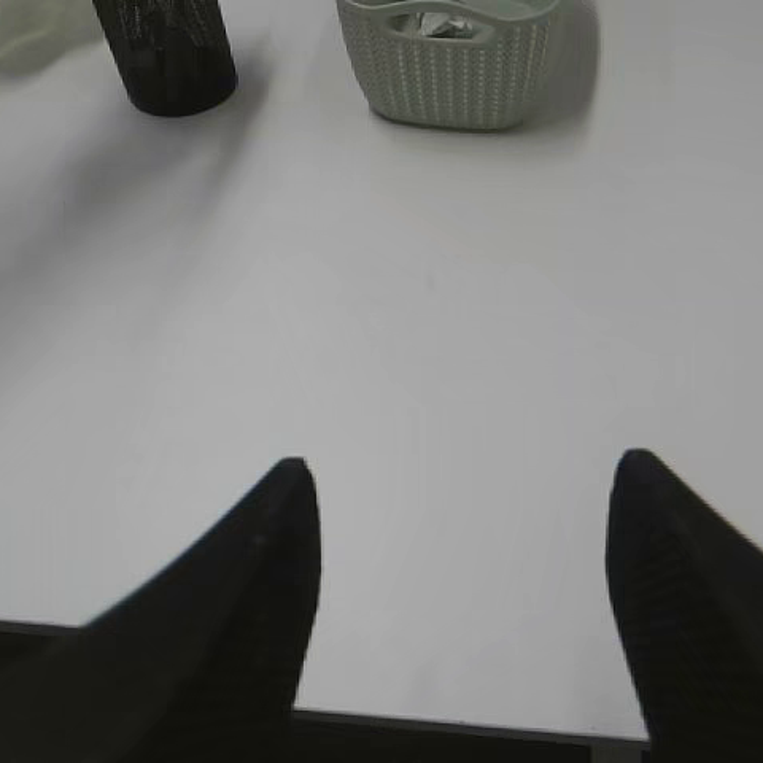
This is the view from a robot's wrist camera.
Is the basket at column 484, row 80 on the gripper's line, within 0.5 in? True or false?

False.

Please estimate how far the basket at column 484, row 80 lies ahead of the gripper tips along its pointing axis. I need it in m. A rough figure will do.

About 0.42 m.

